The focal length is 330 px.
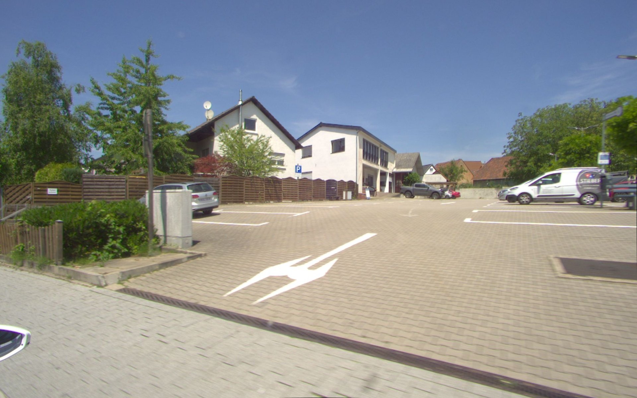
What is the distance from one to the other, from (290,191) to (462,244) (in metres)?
19.3

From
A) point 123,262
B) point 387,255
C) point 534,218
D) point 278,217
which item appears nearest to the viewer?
point 387,255

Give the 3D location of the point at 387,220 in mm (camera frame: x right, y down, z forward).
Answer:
(2190, 482, 10380)

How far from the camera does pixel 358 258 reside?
20.4ft

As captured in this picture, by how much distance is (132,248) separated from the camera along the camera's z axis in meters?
7.54

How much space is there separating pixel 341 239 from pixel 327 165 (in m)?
30.4

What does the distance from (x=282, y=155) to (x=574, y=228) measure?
25616 millimetres

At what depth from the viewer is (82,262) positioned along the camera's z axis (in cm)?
669

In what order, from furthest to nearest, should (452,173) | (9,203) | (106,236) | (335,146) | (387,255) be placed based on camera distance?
(452,173)
(335,146)
(9,203)
(106,236)
(387,255)

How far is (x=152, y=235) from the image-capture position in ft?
24.3

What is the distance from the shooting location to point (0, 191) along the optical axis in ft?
44.2

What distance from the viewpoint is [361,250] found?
22.6 feet

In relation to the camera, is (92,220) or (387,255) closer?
(387,255)

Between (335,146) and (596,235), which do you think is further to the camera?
(335,146)

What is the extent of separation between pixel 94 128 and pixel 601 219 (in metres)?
31.4

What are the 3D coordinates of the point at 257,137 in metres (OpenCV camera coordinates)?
(-5.47, -5.87, 29.28)

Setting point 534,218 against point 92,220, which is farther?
point 534,218

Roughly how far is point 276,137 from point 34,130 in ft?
56.3

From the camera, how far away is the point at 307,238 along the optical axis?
27.9 ft

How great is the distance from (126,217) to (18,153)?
1898 centimetres

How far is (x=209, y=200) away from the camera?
13606mm

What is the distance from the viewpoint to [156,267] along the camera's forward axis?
20.2ft

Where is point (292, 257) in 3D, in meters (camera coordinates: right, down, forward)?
(-0.53, 1.01, 6.61)
